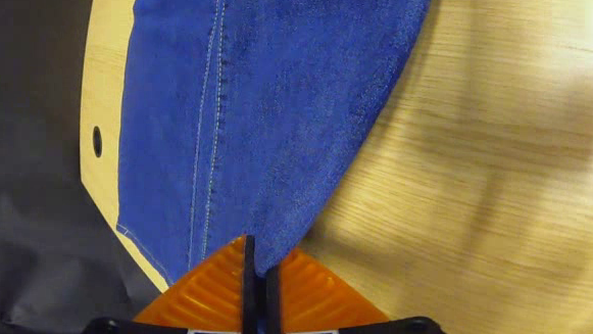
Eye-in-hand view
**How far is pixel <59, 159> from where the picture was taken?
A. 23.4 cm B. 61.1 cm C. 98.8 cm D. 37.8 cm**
B

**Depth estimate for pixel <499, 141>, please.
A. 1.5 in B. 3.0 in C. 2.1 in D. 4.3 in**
D

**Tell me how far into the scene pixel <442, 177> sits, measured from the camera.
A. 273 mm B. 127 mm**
B

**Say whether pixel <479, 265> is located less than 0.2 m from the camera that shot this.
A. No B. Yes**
B

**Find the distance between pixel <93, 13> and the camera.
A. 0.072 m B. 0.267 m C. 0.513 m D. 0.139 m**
C

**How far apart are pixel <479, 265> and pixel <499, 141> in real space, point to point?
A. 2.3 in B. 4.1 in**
A

